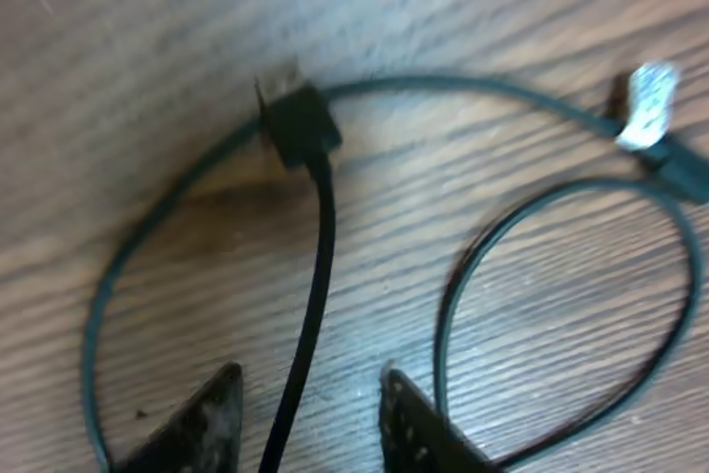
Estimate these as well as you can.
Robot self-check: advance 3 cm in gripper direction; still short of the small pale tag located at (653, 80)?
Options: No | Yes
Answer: Yes
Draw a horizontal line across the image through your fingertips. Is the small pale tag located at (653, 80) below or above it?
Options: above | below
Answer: above
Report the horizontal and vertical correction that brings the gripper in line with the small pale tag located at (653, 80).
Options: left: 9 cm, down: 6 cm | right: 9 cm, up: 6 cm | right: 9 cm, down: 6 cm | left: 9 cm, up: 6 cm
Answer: right: 9 cm, up: 6 cm
